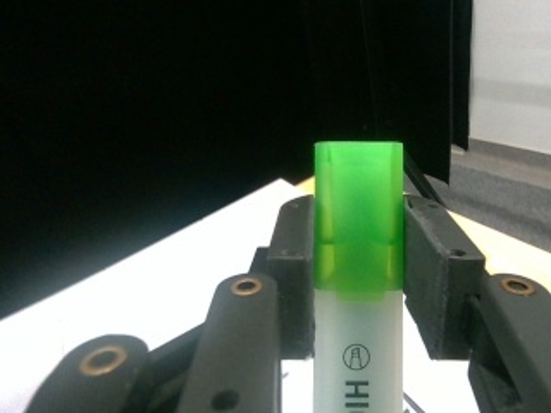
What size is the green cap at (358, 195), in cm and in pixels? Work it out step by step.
Physical size ≈ 3.8 cm
Edge pixels: (358, 141), (358, 291)
Apparent size = 291 − 141 = 150 px
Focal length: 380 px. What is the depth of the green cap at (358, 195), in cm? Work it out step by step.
Distance = focal length × physical size ÷ apparent size = 380 × 3.8 ÷ 150 = 9.6 cm
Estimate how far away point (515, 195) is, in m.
1.473
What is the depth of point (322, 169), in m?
0.094
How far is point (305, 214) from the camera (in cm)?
9.2
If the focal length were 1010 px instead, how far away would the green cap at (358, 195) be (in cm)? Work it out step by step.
Distance = focal length × physical size ÷ apparent size = 1010 × 3.8 ÷ 150 = 25.6 cm
